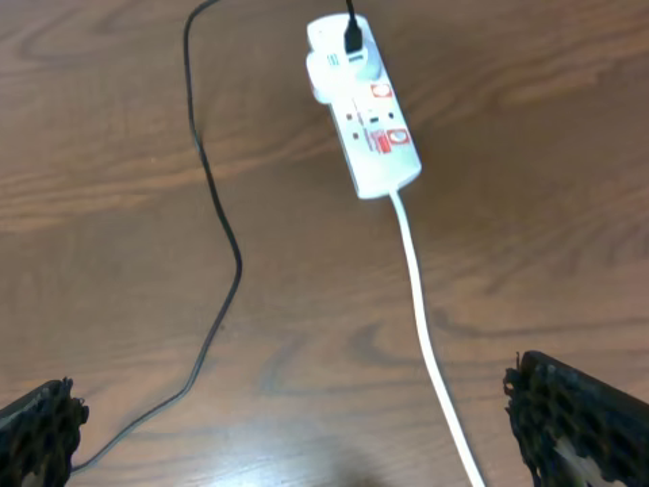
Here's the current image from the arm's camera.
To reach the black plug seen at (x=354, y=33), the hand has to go right.
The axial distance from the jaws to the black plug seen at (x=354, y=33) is 372 mm.
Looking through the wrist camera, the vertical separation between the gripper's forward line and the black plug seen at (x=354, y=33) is 78 mm up.
